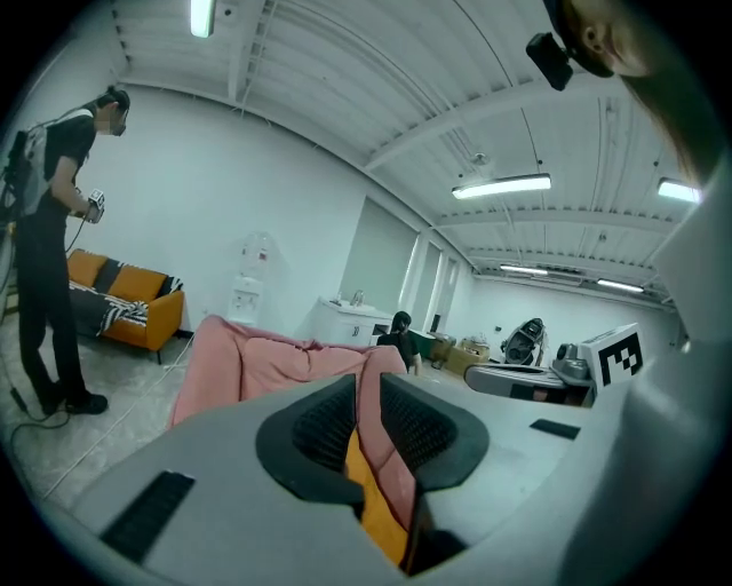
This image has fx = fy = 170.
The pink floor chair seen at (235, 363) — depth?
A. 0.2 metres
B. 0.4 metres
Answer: B. 0.4 metres
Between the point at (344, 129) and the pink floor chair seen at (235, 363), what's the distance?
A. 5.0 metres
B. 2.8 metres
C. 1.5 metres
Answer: B. 2.8 metres
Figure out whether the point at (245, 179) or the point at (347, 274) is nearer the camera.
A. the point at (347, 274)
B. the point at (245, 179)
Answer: B. the point at (245, 179)
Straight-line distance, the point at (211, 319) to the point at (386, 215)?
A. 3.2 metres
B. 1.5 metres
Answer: A. 3.2 metres
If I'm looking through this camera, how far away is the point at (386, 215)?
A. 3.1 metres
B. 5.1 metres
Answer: A. 3.1 metres
